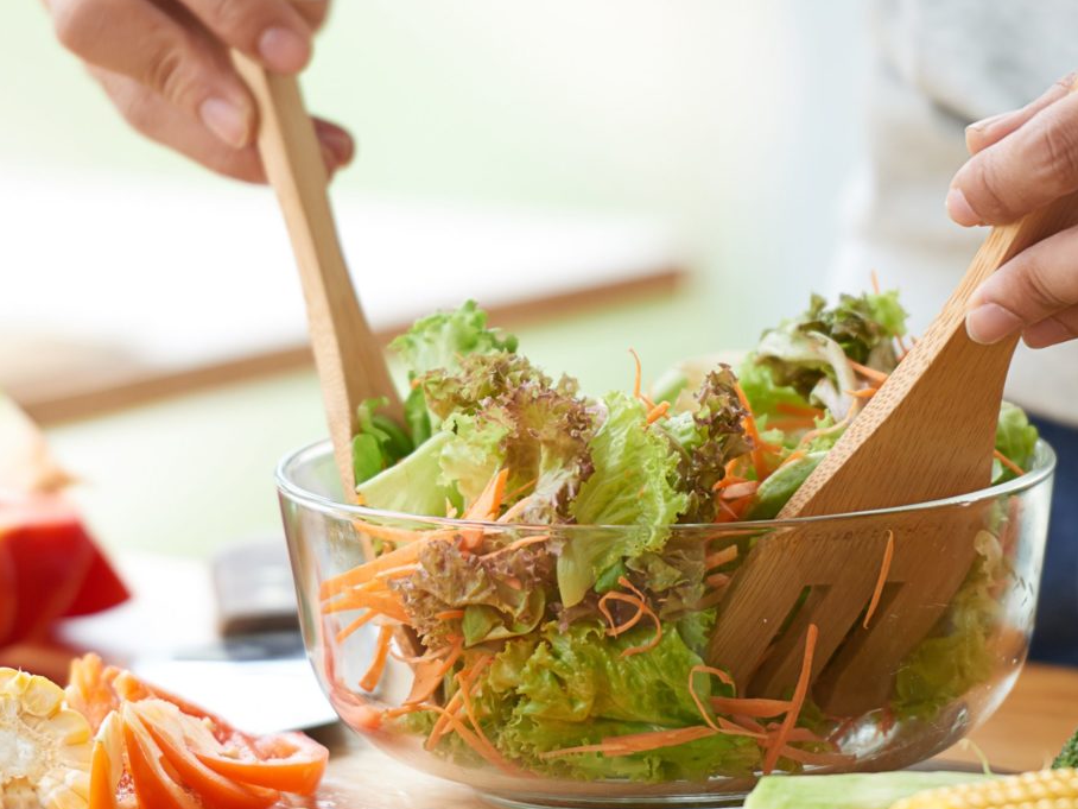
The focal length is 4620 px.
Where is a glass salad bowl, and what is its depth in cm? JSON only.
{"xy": [627, 648], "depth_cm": 117.2}
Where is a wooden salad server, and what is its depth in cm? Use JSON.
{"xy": [956, 368], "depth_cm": 117.6}
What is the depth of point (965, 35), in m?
1.49
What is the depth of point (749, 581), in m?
1.18
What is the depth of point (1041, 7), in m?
1.49
